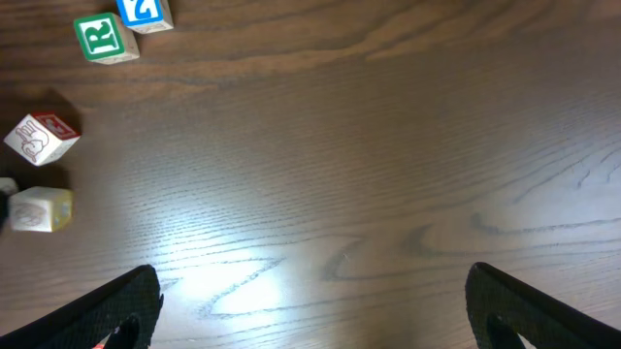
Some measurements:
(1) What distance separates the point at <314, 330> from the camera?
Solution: The point at <314, 330> sits about 35.9 cm away.
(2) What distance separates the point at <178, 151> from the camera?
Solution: The point at <178, 151> sits about 29.2 cm away.
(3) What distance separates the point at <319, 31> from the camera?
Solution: The point at <319, 31> sits about 28.1 cm away.
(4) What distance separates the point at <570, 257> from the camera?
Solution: The point at <570, 257> sits about 37.9 cm away.
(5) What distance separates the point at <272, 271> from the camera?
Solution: The point at <272, 271> sits about 33.4 cm away.
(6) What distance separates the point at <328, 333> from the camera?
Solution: The point at <328, 333> sits about 36.2 cm away.
